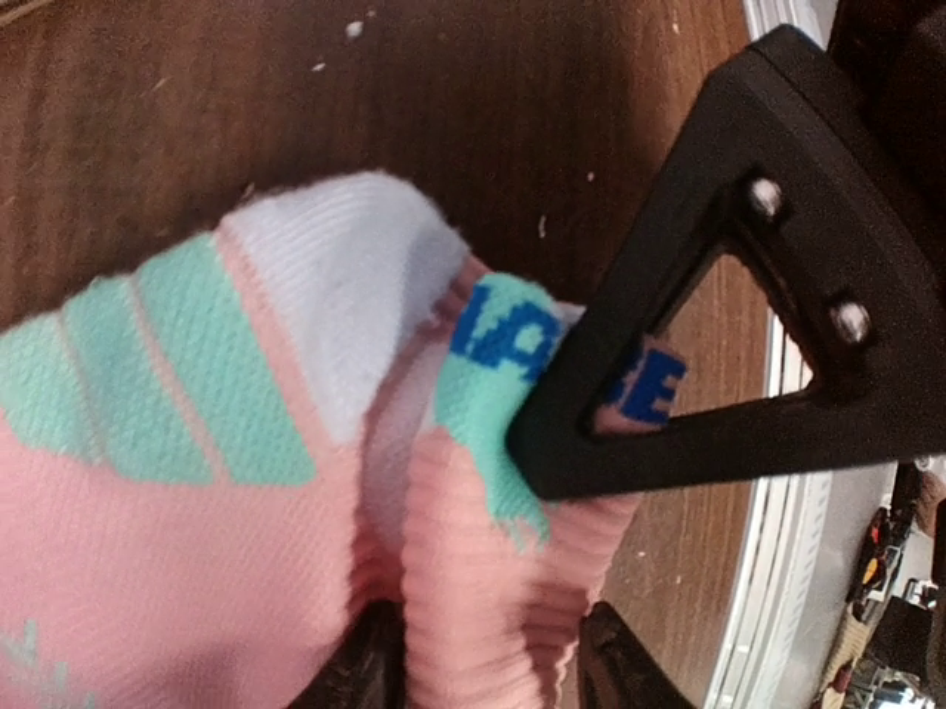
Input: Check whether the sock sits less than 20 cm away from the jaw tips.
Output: yep
